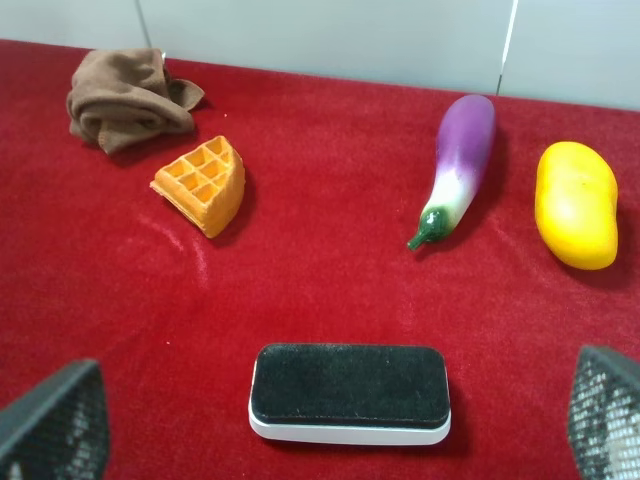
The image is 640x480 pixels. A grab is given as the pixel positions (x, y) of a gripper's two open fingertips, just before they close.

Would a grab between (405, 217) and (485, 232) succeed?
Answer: No

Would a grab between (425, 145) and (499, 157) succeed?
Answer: Yes

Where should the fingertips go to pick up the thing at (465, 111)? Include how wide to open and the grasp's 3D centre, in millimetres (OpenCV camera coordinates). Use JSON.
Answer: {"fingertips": [[421, 167], [497, 179]], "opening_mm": 67, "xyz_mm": [122, -60, 544]}

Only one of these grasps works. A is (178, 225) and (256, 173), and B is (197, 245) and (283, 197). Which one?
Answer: A

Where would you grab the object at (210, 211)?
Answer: [[171, 216], [248, 168]]

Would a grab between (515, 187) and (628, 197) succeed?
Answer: Yes

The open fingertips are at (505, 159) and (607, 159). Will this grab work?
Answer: No

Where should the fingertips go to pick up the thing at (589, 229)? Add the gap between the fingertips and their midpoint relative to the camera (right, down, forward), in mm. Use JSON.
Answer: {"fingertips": [[520, 202], [624, 215]], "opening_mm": 80, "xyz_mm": [202, -25, 498]}

